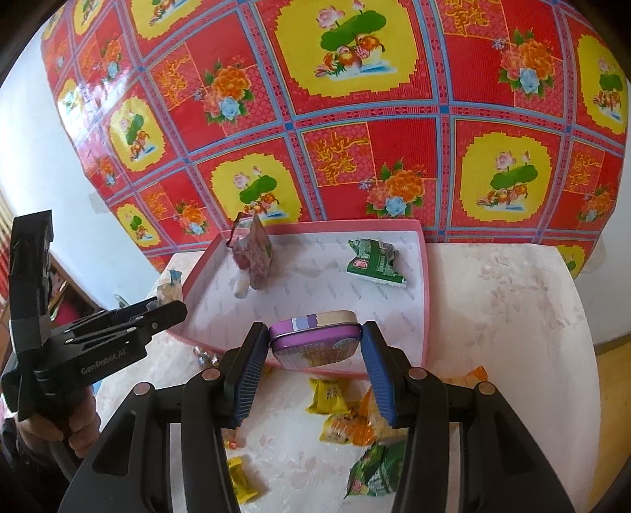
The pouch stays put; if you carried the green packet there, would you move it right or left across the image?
left

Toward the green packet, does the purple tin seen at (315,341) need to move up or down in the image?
up

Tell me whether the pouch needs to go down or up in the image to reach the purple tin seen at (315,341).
down

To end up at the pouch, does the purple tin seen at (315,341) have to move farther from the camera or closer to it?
farther

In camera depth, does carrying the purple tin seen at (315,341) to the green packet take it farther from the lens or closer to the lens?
farther

